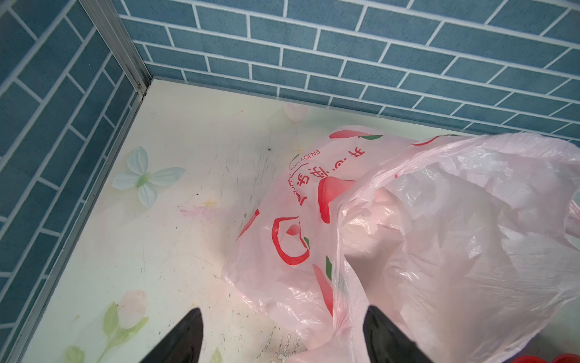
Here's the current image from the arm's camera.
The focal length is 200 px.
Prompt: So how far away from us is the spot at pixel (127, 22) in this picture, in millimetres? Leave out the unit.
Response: 387

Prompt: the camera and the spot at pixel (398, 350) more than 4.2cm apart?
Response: yes

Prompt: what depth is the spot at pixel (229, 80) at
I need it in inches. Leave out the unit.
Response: 18.6

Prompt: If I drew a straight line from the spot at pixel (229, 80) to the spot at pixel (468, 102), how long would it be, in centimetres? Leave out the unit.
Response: 53.4

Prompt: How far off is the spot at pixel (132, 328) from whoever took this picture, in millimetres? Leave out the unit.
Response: 286

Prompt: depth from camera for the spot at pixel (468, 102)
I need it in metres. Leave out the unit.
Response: 0.440

